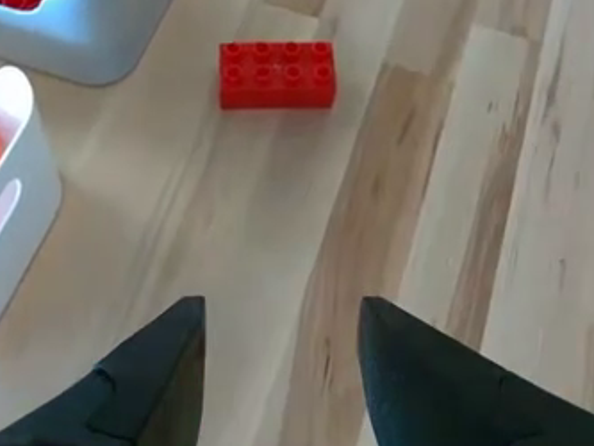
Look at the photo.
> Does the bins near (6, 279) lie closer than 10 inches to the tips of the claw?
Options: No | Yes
Yes
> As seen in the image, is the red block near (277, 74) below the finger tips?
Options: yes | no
no
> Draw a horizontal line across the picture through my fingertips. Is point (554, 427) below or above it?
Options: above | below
below
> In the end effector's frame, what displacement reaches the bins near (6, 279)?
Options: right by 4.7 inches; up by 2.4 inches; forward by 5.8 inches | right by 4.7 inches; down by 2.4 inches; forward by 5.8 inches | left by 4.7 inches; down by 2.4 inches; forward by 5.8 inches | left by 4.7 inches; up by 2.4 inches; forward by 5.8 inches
left by 4.7 inches; down by 2.4 inches; forward by 5.8 inches
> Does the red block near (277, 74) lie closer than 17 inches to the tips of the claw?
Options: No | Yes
Yes
